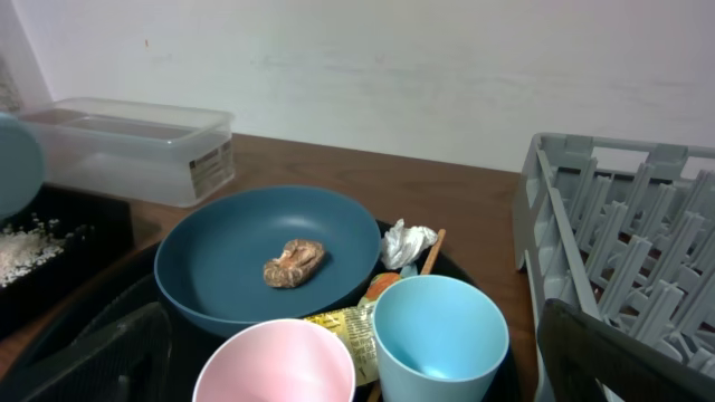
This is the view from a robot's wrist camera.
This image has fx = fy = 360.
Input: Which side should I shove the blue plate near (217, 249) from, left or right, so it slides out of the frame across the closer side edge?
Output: Right
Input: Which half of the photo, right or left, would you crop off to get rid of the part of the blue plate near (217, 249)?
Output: Left
